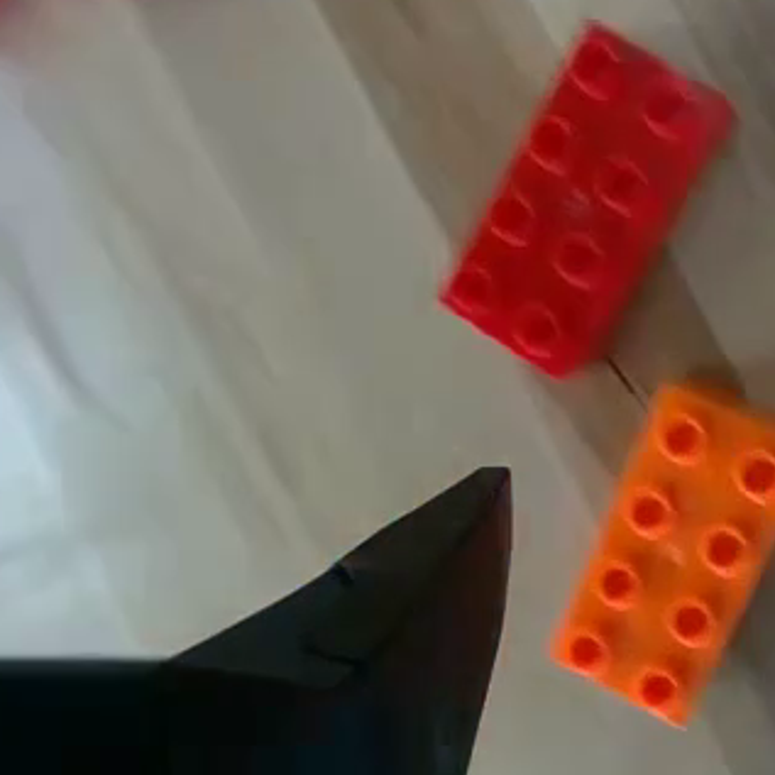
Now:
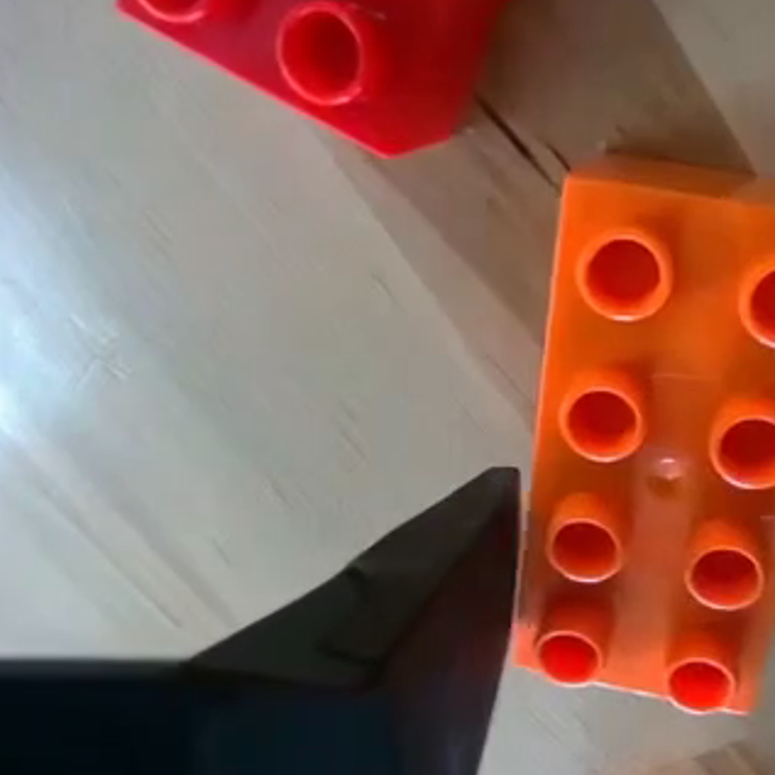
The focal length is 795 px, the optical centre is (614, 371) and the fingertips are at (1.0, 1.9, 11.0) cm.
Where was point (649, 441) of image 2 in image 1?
[669, 532]
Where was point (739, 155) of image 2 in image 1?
[743, 394]
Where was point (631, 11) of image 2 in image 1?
[692, 318]
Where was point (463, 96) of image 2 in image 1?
[600, 355]
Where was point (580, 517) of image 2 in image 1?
[621, 566]
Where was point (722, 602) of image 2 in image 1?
[687, 640]
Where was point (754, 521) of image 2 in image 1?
[714, 594]
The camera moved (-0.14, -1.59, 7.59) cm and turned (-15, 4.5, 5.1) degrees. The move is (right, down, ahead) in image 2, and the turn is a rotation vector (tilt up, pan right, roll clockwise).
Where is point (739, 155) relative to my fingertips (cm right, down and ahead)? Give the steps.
Match in image 1: (743, 394)
Lens distortion: small
Without the rotation = (743, 394) rotated by (15, -4.5, -5.1) degrees = (674, 174)
Parallax in x = 674 - 739 = -65 px
Pixels from centre = 674 - 614 = 60 px
Depth = (focal length * move right - pixels from centre * move ahead) / parallax = (795 * (-0.14) - 60 * 7.59) / (-65) = (-111.3 - 455.4) / (-65) = -566.7 / (-65) = 8.7 cm
Right of the camera = (x - centre x) * depth / focal length = (739 - 614) * 8.7 / 795 = 1.4 cm
Down from the camera = (y - centre y) * depth / focal length = (155 - 371) * 8.7 / 795 = -2.4 cm
From the fingertips = (right, down, depth) - fingertips = (1.4, -2.4, 8.7) - (1.0, 1.9, 11.0) = (0.4, -4.3, -2.3) cm
Between the fingers? no
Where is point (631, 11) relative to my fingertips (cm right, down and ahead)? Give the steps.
Match in image 1: (692, 318)
Lens distortion: small
Without the rotation = (692, 318) rotated by (15, -4.5, -5.1) degrees = (617, 97)
Parallax in y = 97 - 11 = 86 px
Pixels from centre = 97 - 371 = -274 px
Depth = (focal length * move down - pixels from centre * move ahead) / parallax = (795 * (-1.59) - (-274) * 7.59) / 86 = (-1264.05 - (-2079.66)) / 86 = 815.61 / 86 = 9.5 cm
Right of the camera = (x - centre x) * depth / focal length = (631 - 614) * 9.5 / 795 = 0.2 cm
Down from the camera = (y - centre y) * depth / focal length = (11 - 371) * 9.5 / 795 = -4.3 cm
From the fingertips = (right, down, depth) - fingertips = (0.2, -4.3, 9.5) - (1.0, 1.9, 11.0) = (-0.8, -6.2, -1.5) cm
Between the fingers? no
